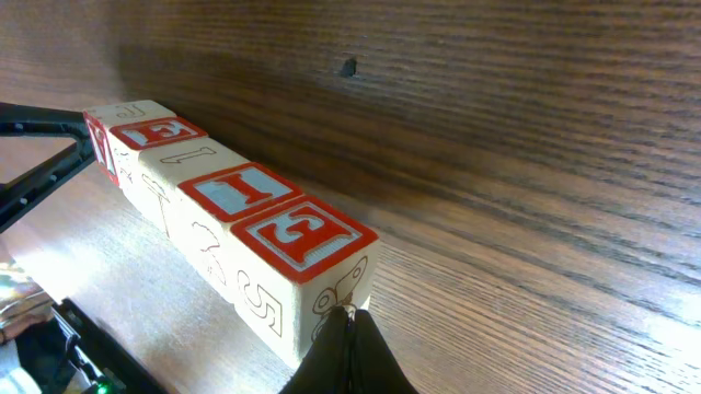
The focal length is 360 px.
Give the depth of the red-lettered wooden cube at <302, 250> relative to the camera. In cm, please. 9.1
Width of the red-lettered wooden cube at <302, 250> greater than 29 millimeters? yes
